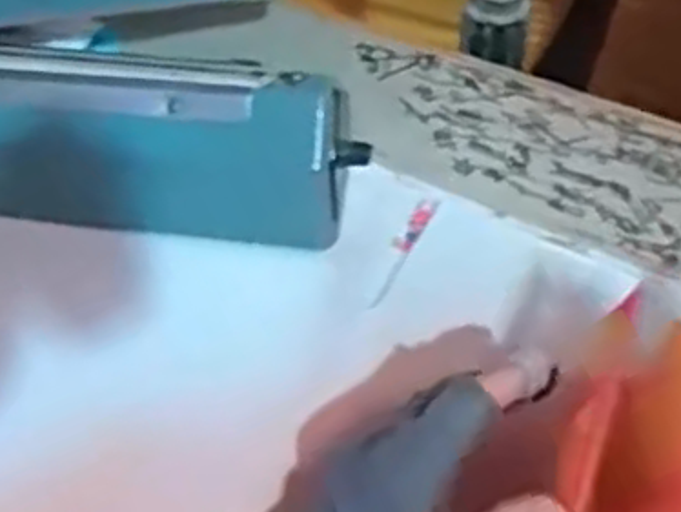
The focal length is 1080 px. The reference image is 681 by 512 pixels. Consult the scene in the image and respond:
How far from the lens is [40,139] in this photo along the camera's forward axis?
55.0cm

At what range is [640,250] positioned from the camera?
58.5 centimetres

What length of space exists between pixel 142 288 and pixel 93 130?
85 mm

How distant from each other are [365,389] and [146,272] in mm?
125

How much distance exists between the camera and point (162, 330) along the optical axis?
0.54m

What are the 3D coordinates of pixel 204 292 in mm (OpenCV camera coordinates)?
(-69, 18, 553)

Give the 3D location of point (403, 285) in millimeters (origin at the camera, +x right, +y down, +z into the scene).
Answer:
(31, 14, 573)

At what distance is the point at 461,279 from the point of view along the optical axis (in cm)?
57.4

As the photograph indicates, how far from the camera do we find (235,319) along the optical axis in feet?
1.80

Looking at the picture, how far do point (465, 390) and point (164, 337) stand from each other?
0.16 metres

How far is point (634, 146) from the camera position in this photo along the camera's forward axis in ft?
1.76

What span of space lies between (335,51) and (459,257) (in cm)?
12.6

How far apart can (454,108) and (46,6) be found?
0.707ft

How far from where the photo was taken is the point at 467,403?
0.44m

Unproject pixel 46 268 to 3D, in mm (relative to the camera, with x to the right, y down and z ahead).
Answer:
(-157, 8, 571)

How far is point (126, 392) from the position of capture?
20.73 inches

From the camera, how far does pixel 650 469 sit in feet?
1.34

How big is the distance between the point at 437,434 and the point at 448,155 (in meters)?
0.20
